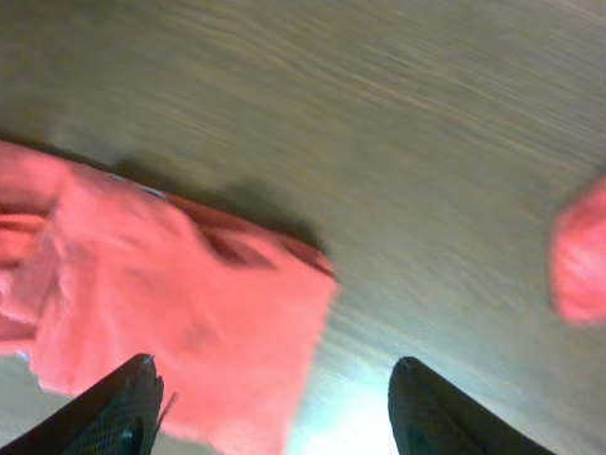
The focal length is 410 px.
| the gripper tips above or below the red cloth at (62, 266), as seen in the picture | below |
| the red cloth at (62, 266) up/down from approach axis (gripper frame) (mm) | down: 59 |
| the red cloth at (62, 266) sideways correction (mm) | left: 135 |
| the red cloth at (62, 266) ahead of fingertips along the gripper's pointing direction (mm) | 153 |
